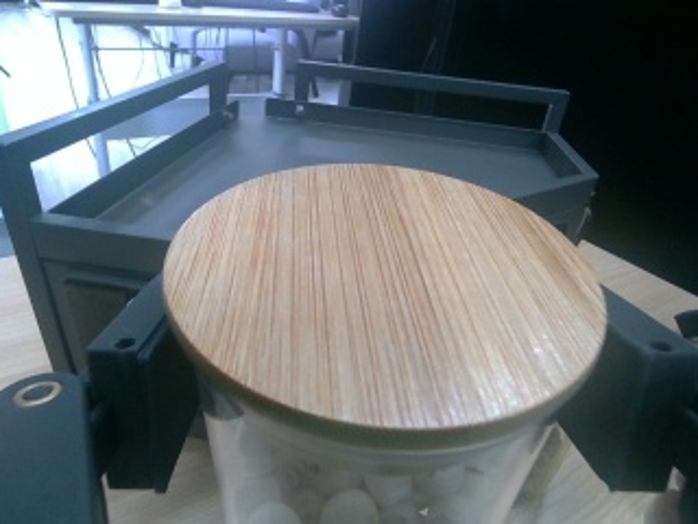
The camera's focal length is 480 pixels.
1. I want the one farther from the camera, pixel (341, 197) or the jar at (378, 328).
pixel (341, 197)
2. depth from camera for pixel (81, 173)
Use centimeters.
197.9
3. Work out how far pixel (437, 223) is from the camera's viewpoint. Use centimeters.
7.5
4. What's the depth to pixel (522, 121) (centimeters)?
132.3
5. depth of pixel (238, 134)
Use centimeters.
41.3
